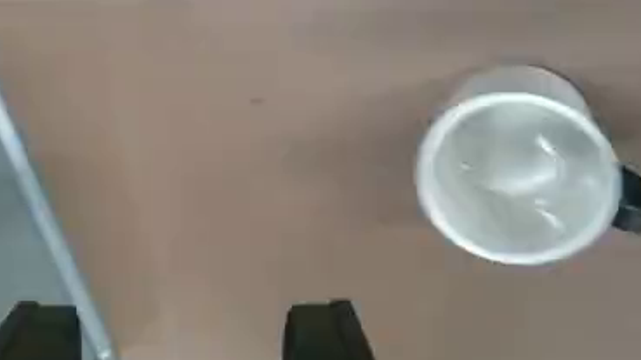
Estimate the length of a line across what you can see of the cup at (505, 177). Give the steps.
Real span ≈ 9.6 cm
Opposite edges: (433, 224), (594, 121)
Span in the image = √((594 - 433)² + (224 - 121)²) = 191 px
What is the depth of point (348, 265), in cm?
49.4
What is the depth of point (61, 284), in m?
0.580
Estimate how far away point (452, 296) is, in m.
0.470
